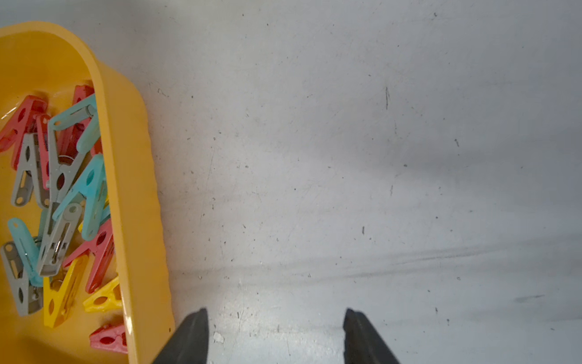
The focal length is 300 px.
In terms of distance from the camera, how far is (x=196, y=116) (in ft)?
0.72

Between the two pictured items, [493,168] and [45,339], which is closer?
[493,168]

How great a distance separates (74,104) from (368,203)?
0.23 m

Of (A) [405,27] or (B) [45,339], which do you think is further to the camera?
(B) [45,339]

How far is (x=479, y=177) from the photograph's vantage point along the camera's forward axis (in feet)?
0.65

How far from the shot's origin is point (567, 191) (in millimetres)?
194

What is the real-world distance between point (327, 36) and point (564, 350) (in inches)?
9.41

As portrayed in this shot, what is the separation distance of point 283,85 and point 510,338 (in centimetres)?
21.3

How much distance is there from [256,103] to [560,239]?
0.21m

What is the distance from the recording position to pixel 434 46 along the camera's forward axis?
19.9 centimetres

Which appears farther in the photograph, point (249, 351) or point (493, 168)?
point (249, 351)

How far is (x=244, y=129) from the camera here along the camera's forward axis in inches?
8.49

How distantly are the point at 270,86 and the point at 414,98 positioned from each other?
3.92 inches

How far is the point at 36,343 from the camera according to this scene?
24.1cm

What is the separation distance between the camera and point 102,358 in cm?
23.5

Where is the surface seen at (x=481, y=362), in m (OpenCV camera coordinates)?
(0.121, 0.106, 0.205)

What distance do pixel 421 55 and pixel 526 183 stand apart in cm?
10.1

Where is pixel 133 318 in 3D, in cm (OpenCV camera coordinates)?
(-8.7, 6.9, 16.6)

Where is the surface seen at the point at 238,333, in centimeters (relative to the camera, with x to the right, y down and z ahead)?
(-3.9, 10.1, 22.3)

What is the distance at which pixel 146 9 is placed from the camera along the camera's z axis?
8.69 inches

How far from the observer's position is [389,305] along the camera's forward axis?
0.688 feet
